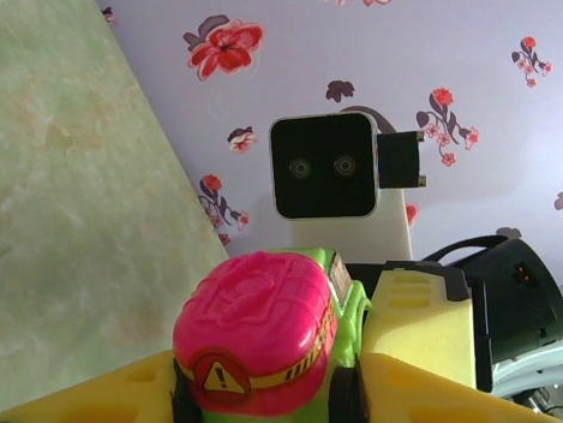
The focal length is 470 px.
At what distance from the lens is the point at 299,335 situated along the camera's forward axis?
0.074m

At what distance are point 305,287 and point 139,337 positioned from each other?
1.203 ft

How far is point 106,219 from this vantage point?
43.9 centimetres

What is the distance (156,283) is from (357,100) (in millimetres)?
406

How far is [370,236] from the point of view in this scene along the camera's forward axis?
18.9cm

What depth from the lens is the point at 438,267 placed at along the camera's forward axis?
0.512ft

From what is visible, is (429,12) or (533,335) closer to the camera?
(533,335)

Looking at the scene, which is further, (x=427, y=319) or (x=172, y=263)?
(x=172, y=263)

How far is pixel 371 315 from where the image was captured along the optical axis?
4.63 inches

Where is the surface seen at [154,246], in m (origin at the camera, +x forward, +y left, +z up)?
(0.511, 0.139, -0.038)

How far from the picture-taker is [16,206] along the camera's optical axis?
32.9cm

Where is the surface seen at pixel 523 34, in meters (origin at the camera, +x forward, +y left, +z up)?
(0.670, -0.345, 0.252)

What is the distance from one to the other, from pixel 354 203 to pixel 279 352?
119mm

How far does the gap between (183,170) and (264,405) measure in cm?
64.9

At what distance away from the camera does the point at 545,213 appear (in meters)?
0.736

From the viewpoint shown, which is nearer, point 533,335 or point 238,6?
point 533,335

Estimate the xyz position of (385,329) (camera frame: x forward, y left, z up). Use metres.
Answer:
(0.110, -0.024, -0.027)

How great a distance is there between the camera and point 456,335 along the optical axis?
116 millimetres

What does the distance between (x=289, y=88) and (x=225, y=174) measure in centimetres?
16.7

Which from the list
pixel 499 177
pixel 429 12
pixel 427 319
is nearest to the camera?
pixel 427 319

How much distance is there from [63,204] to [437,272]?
326 millimetres

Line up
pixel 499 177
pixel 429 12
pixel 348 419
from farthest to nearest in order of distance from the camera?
pixel 499 177 > pixel 429 12 > pixel 348 419

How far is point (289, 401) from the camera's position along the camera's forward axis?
0.077 meters
